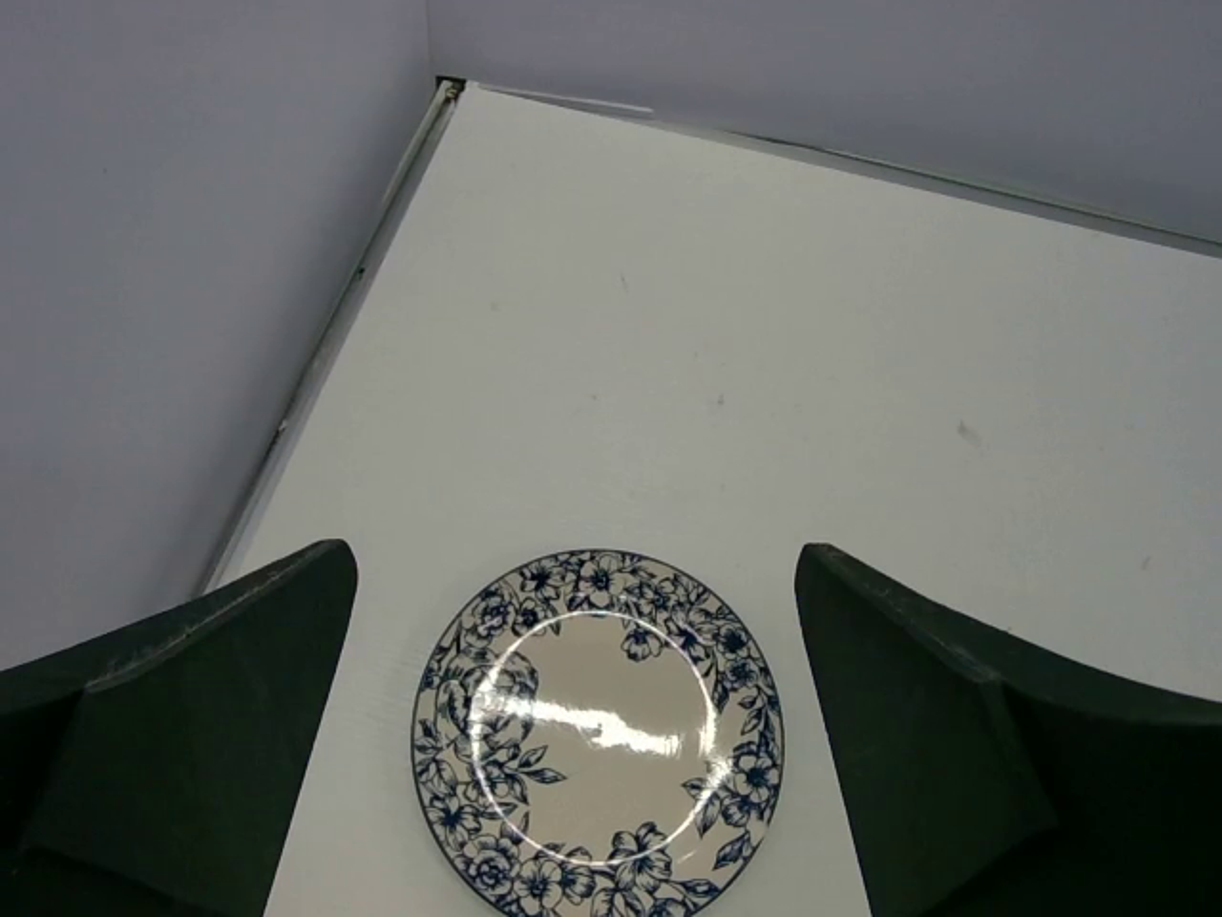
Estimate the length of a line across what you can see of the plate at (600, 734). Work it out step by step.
Real size ≈ 21.6 cm
Opposite edges: (413, 733), (781, 733)
Size in the image = 781 − 413 = 368 px
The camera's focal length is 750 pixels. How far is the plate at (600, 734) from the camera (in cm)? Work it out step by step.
Distance from the camera = focal length × real size / size in the image = 750 × 21.6 / 368 = 44.0 cm
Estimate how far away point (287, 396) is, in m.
0.55
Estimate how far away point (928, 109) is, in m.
0.66
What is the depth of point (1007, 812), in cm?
7.3
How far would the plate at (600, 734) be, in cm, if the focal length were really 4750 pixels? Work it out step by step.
Distance from the camera = focal length × real size / size in the image = 4750 × 21.6 / 368 = 278.8 cm
